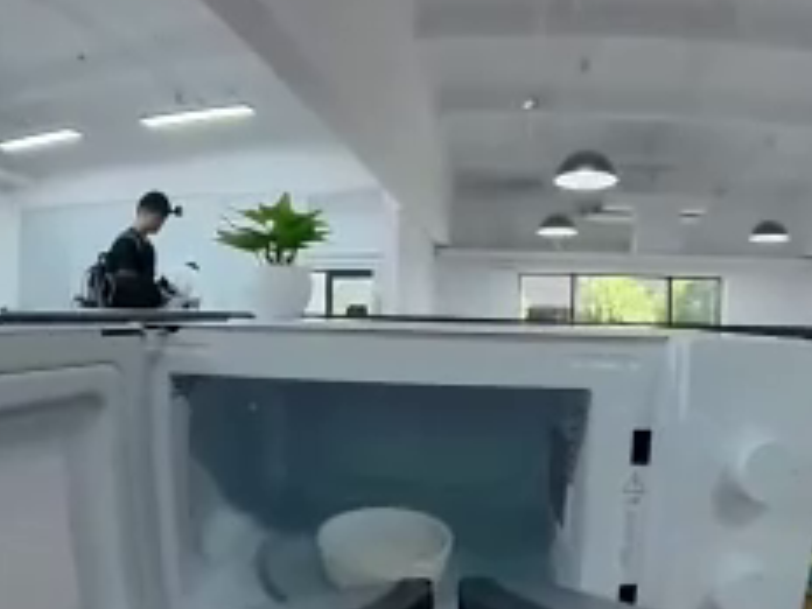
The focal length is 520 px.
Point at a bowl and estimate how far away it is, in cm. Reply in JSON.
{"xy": [365, 544], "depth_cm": 37.8}
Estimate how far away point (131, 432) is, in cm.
31.0
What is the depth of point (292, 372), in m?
0.332
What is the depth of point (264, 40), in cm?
202.2
